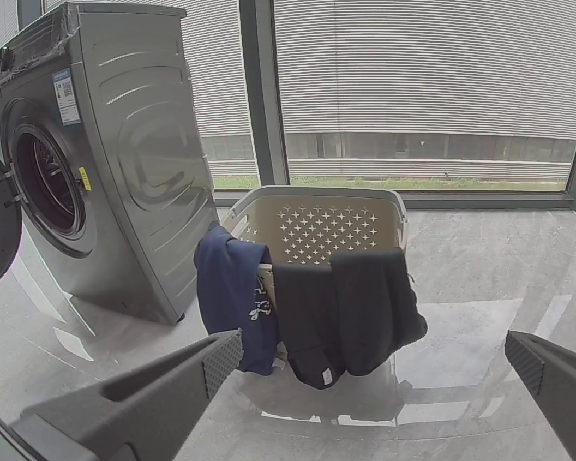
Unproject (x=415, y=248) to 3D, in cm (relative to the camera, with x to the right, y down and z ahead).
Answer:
(46.1, 7.5, 97.1)

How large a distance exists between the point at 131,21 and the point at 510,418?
123.4 centimetres

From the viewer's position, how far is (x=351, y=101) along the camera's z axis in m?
1.08

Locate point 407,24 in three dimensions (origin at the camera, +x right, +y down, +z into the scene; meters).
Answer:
(0.416, -0.786, 0.834)

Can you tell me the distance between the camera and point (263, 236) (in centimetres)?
76.8

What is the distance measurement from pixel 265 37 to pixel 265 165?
1.664 feet

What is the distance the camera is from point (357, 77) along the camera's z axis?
1013 millimetres

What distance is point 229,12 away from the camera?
38.36 inches

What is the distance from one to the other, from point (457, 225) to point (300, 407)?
2.964ft

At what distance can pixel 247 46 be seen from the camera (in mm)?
915

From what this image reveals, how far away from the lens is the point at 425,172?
116.2 cm

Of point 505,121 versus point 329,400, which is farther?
point 505,121

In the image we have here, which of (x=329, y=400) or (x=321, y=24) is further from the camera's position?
(x=321, y=24)

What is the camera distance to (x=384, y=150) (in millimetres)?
1162

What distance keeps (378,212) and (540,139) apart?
3.296ft

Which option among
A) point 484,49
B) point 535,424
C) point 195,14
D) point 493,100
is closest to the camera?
point 535,424

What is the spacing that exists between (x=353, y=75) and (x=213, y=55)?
61.9 centimetres

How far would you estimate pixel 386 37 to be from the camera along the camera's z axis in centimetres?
88.9

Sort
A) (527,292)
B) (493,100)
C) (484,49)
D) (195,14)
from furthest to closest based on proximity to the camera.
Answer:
(195,14)
(493,100)
(484,49)
(527,292)

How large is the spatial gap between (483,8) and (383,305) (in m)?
1.15

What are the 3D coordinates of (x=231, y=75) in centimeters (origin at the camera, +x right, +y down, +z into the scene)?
(-27.4, -65.2, 113.3)

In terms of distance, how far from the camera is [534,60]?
2.385 feet

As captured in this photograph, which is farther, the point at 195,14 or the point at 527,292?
the point at 195,14
